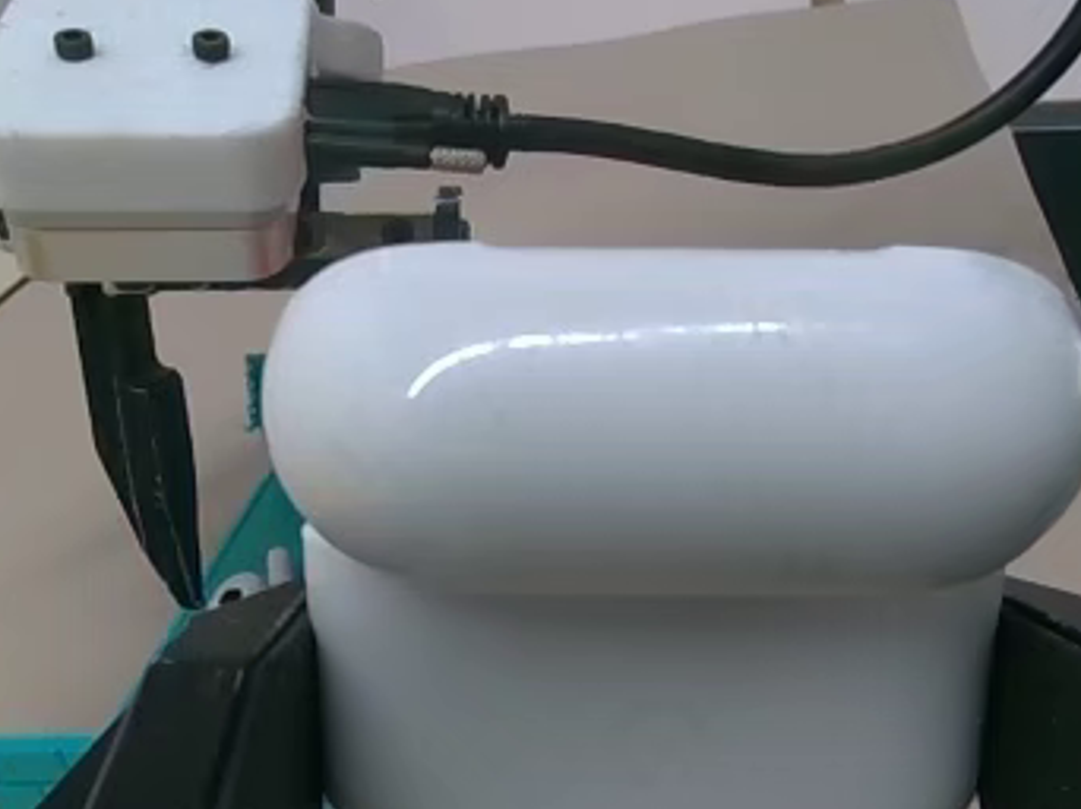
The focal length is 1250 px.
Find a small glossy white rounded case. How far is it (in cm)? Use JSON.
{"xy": [665, 532], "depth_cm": 7.3}
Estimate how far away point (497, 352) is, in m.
0.070
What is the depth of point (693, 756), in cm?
8.7
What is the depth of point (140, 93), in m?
0.169
